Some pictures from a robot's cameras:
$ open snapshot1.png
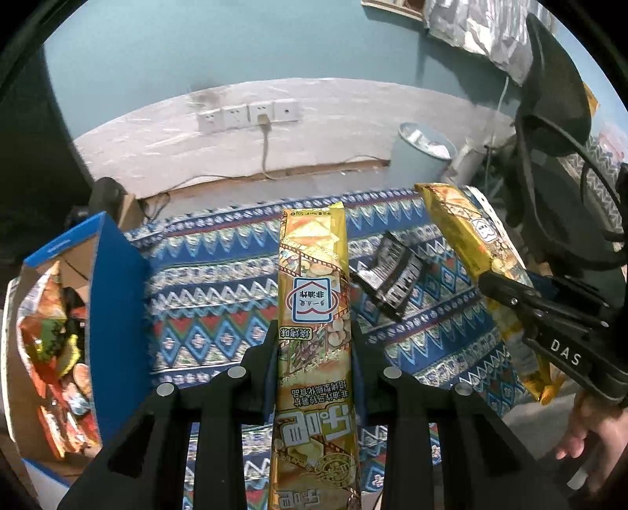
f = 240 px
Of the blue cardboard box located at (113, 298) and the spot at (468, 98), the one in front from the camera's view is the blue cardboard box located at (113, 298).
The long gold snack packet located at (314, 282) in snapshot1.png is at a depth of 11.3 centimetres.
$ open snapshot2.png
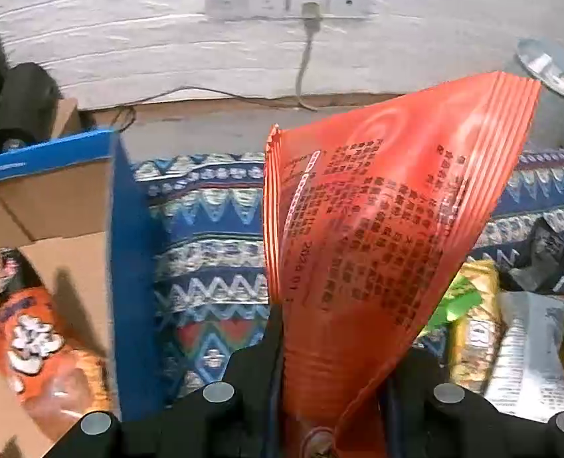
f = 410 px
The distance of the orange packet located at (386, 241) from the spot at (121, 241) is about 18.9 centimetres.
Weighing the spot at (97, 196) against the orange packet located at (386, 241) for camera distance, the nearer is the orange packet located at (386, 241).
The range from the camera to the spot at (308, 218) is 9.9 centimetres.
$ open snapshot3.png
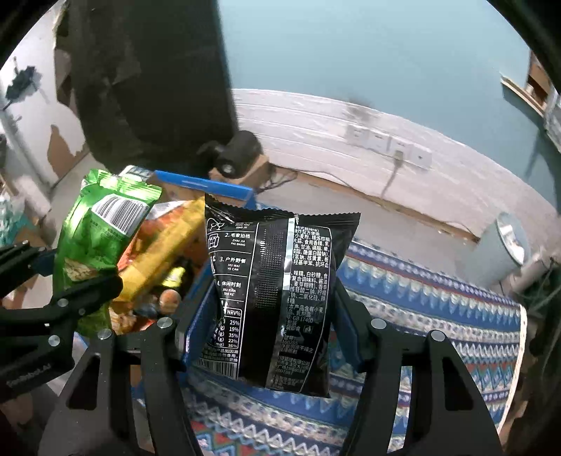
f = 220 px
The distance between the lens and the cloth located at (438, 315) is 25.6 centimetres.
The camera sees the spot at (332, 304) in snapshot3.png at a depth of 9.0 centimetres.
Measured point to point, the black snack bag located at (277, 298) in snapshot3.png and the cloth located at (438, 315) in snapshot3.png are 34.1 centimetres apart.
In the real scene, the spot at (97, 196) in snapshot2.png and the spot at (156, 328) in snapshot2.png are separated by 11.3 centimetres, point to point.
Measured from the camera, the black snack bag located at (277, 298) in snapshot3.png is 8.9 centimetres away.
